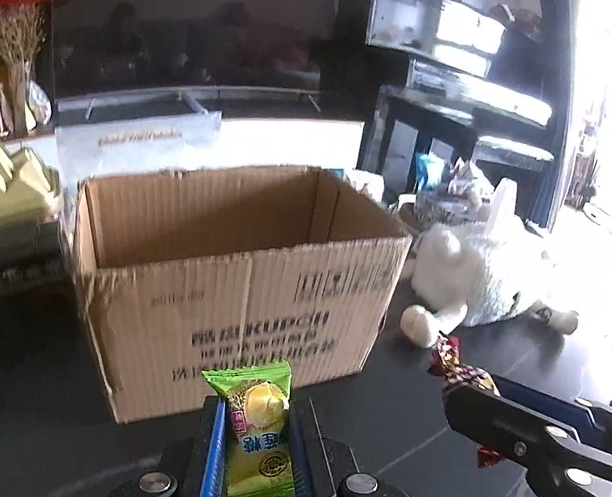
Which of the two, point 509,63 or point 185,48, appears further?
point 509,63

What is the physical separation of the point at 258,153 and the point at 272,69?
460mm

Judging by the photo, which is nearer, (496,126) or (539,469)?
(539,469)

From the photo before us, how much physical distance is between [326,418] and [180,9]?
5.126 feet

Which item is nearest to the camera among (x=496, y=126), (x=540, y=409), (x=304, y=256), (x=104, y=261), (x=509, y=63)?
(x=540, y=409)

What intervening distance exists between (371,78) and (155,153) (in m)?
1.353

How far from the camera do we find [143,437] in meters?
0.262

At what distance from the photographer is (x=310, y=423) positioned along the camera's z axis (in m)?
0.099

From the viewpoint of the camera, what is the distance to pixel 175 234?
36.0cm

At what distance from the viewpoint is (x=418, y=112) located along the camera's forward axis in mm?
1910

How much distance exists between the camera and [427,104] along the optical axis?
6.038 ft

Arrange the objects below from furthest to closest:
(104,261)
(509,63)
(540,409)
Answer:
(509,63) > (104,261) > (540,409)

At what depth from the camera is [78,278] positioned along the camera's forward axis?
0.198 metres

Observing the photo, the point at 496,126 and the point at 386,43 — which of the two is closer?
the point at 386,43

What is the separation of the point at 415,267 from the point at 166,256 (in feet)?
1.014

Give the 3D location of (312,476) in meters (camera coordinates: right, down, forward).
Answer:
(0.003, 0.050, 0.077)

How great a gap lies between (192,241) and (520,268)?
390 mm

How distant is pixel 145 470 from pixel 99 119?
1305 mm

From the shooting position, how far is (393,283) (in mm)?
305

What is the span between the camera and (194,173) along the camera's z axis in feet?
1.113

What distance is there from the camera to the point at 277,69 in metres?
1.621

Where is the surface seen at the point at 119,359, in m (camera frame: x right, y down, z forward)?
(-0.122, 0.070, 0.230)

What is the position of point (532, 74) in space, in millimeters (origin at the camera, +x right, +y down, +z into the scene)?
(1434, -1130, 2016)
